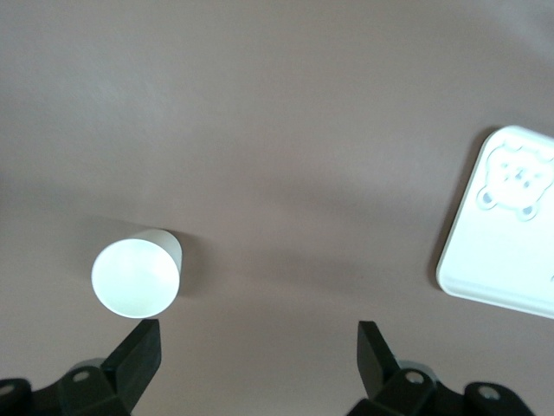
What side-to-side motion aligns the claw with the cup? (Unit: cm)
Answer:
12.0 left
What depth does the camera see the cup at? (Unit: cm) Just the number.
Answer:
30.6
